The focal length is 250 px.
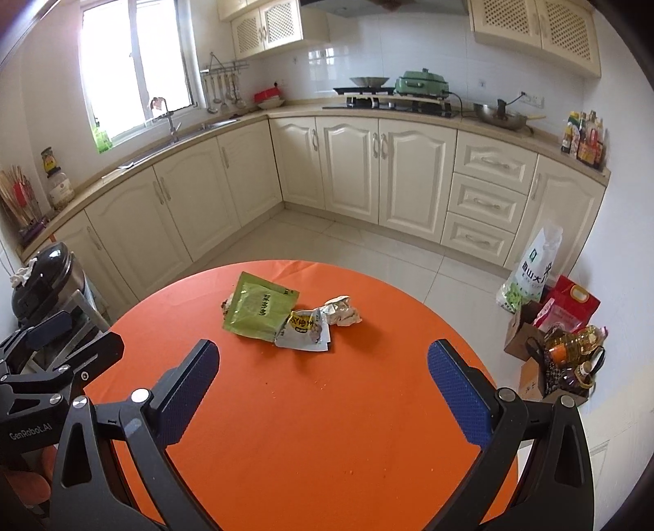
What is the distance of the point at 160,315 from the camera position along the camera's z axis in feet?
1.063

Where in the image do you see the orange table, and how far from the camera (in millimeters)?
(327, 429), 201 millimeters

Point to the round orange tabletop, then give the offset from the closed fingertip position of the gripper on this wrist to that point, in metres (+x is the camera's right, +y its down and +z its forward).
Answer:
(348, 409), offset (0.025, 0.099, 0.086)

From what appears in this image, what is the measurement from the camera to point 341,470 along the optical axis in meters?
0.169

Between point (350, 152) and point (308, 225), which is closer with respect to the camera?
point (350, 152)

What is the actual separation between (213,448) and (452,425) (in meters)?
0.235

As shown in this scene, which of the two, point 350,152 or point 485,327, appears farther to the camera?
point 350,152

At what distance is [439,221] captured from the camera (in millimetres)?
1314

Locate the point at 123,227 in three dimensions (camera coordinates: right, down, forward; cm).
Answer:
(-105.8, -22.0, 103.5)

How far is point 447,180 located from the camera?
1.143m

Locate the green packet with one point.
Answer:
(258, 307)

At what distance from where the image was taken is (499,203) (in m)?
1.018

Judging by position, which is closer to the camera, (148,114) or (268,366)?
(268,366)

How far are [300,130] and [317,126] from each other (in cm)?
14.7

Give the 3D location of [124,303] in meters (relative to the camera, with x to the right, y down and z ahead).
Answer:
(-1.161, 0.205, 1.152)

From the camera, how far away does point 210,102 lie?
5.420 ft

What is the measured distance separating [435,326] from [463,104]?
1611 mm

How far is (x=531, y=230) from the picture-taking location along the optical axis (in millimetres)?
960

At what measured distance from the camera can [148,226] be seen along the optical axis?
1.168 meters

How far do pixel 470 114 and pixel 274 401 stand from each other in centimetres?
166.2
